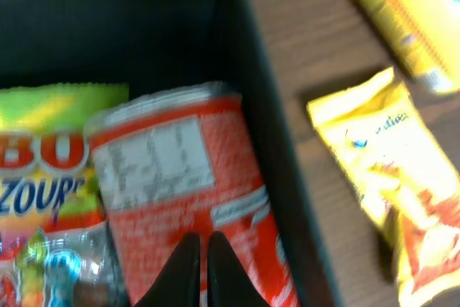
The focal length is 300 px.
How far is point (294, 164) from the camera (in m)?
0.094
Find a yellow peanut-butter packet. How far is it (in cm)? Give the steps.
Position in the image: (378, 138)
Endpoints: (356, 86), (454, 286)
Span in pixels = √((454 - 356)² + (286 - 86)²) = 223 px
Real span ≈ 11.7 cm
Distance from the camera = focal length · real span / span in pixels = 300 · 11.7 / 223 = 15.7 cm
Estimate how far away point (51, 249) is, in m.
0.130
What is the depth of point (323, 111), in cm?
16.3
